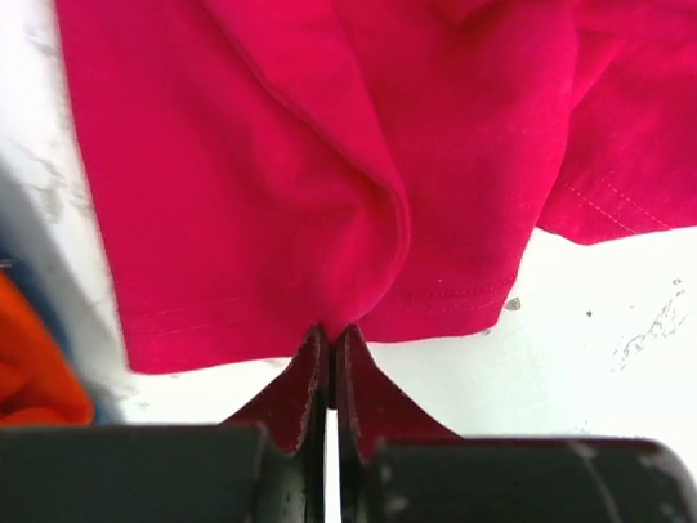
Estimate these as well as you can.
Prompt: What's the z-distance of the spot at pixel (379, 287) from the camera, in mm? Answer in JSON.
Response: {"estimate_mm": 153}

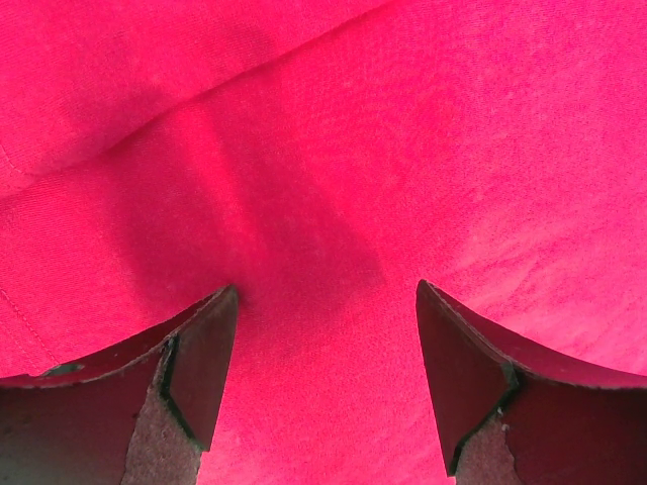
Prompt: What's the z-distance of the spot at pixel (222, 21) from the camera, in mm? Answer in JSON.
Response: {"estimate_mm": 120}

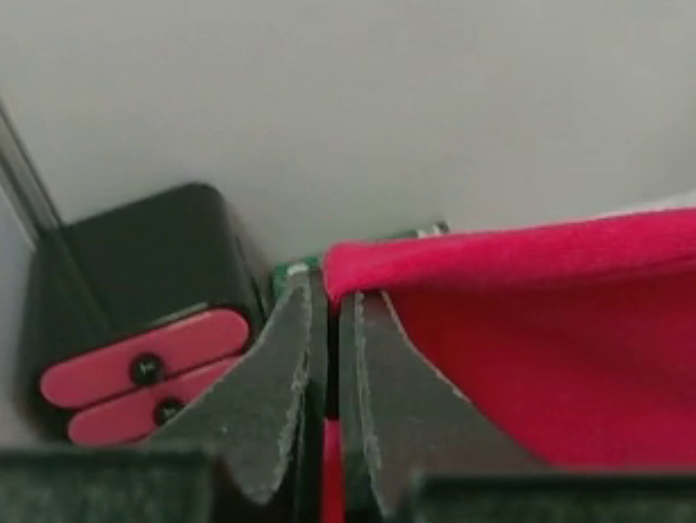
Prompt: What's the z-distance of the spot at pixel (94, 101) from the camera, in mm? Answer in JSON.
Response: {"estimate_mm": 836}

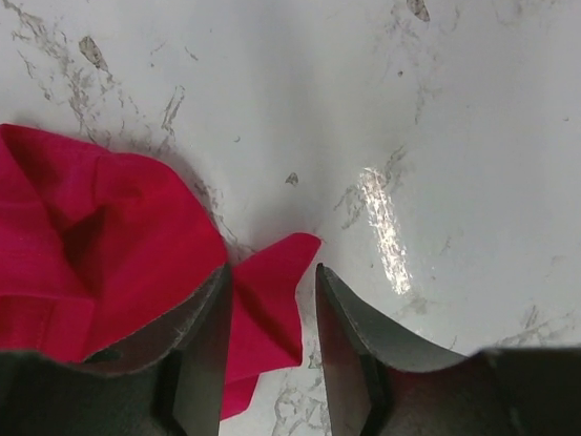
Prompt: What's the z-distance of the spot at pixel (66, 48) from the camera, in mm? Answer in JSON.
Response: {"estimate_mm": 163}

